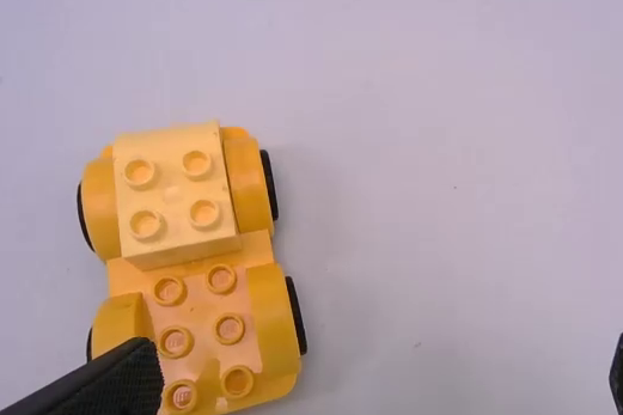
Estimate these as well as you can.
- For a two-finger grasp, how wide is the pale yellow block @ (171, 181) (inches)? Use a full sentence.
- The real-world width of the pale yellow block @ (171, 181) is close to 1.2 inches.
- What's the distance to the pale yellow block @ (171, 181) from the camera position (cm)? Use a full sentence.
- In camera coordinates, the pale yellow block @ (171, 181) has a depth of 13.9 centimeters.
